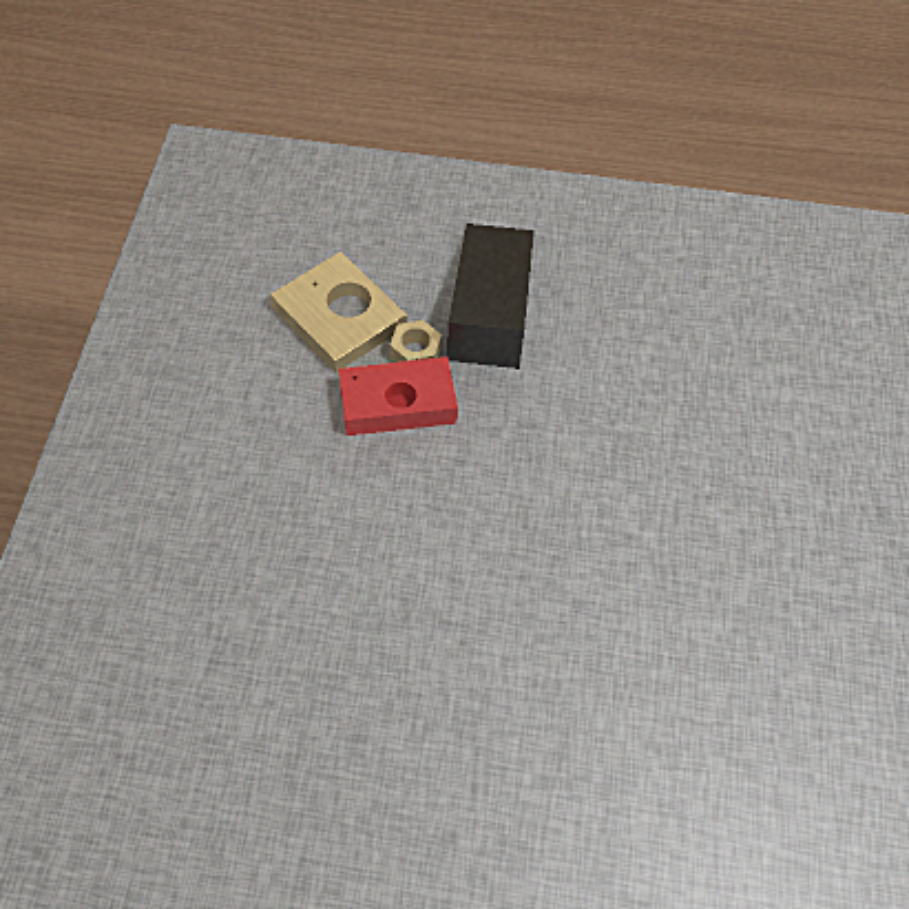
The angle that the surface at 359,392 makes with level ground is 0 degrees.
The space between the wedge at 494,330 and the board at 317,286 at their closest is 4cm.
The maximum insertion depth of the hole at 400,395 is 2cm.
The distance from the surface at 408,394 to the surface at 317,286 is 13cm.
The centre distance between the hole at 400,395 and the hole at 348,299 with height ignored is 11cm.
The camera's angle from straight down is 32 degrees.
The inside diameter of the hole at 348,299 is 4cm.
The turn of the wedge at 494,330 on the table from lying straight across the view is 83 degrees.
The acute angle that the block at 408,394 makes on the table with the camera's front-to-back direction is 77 degrees.
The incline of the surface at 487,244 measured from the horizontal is 19 degrees.
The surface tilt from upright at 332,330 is 90 degrees.
